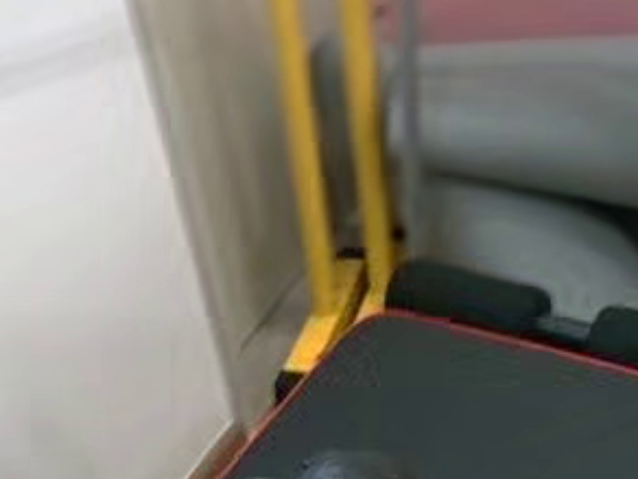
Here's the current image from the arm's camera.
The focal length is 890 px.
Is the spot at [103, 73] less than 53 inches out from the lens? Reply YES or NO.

YES.

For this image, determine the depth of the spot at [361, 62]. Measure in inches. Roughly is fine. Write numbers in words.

Forty-six inches.

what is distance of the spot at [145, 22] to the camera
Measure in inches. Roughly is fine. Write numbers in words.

Thirty-five inches.

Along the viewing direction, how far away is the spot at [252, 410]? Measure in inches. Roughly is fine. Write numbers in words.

Forty-six inches.

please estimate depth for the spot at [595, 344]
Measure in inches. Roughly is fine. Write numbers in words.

Twenty-four inches.

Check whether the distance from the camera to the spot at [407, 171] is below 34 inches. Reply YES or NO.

NO.

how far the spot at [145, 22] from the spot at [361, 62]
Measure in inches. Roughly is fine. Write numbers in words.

Fourteen inches.

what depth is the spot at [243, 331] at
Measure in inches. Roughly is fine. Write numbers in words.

Fifty-three inches.

